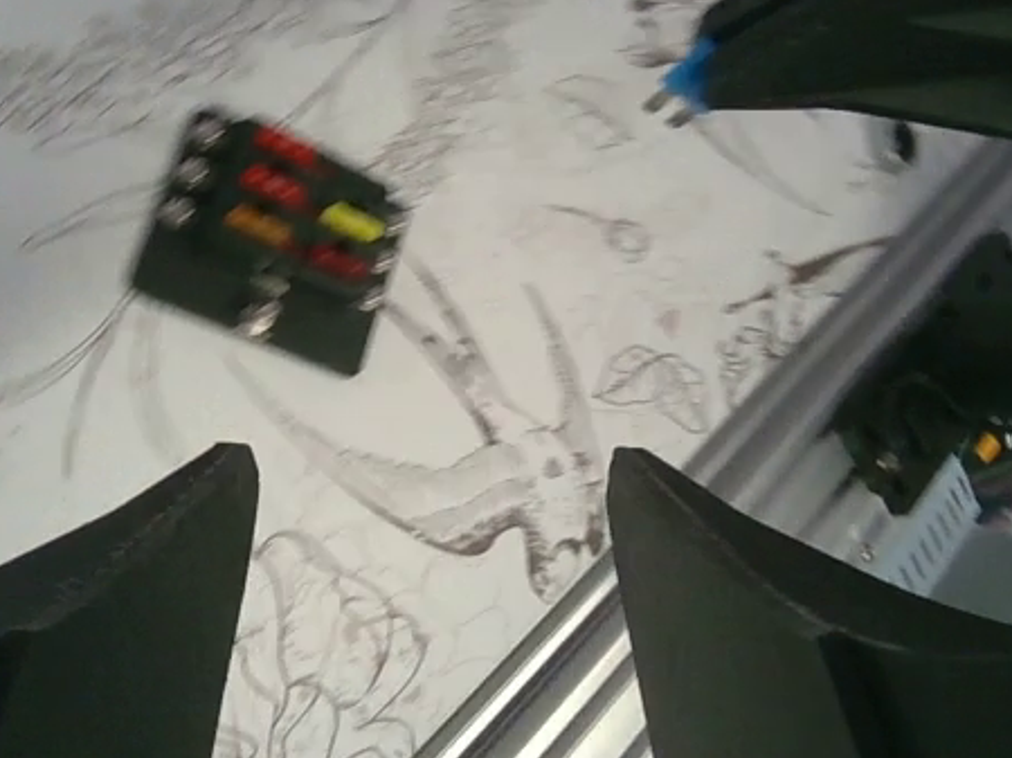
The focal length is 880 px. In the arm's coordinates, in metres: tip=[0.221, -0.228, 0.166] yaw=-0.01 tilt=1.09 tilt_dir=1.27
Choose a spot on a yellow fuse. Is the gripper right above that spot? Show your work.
Yellow fuse: pixel (345, 219)
Where the gripper would land: (183, 470)
Error right in the picture ≈ 0.044 m
Error up in the picture ≈ 0.085 m
Picture right, in the arm's axes = (cos(yaw), sin(yaw)) = (cos(-0.01), sin(-0.01)) = (1.000, -0.010)
Picture up, in the arm's axes = (-sin(yaw), cos(yaw)) = (0.010, 1.000)
Move = error right × picture right + error up × picture up = 0.044 × (1.000, -0.010) + 0.085 × (0.010, 1.000) = (0.045, 0.085) m
Target = tip + move = (0.221, -0.228) + (0.045, 0.085) = (0.266, -0.143) m
Length of the move = √(0.045² + 0.085²) = 0.096 m
Lined up (within 0.02 m)? 0.096 ≥ 0.02, so no
